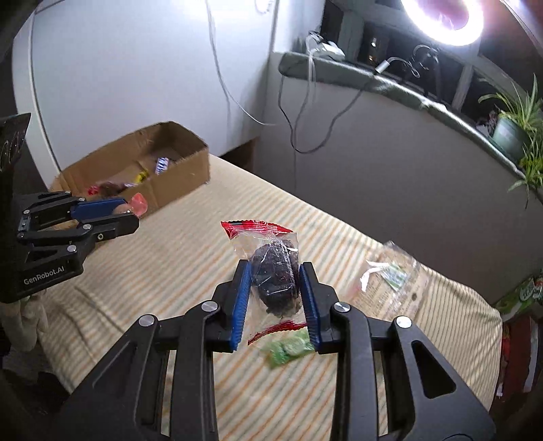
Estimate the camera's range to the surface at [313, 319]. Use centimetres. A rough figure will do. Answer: It's about 8 cm away.
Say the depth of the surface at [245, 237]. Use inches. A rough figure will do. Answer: 5 in, roughly.
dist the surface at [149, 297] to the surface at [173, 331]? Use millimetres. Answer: About 164 mm.
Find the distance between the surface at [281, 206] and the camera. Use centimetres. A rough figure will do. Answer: About 31 cm.
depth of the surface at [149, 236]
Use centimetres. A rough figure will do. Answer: Depth: 24 cm.
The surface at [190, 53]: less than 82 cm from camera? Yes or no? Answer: yes
